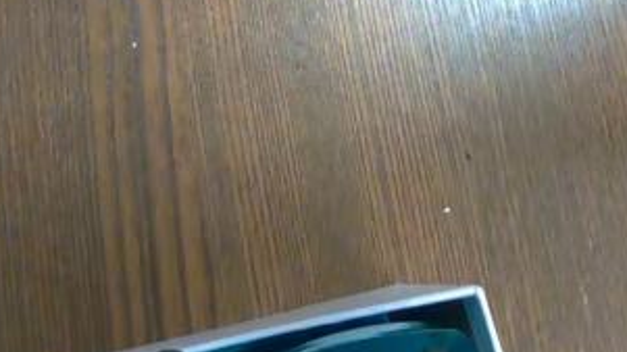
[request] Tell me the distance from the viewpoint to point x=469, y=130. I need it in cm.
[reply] 25.4 cm.
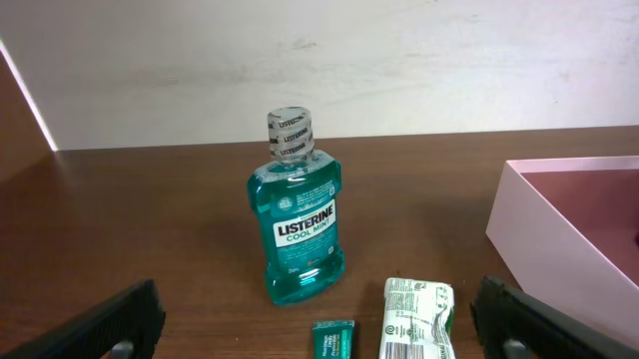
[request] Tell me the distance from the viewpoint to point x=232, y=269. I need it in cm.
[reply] 33.9 cm.
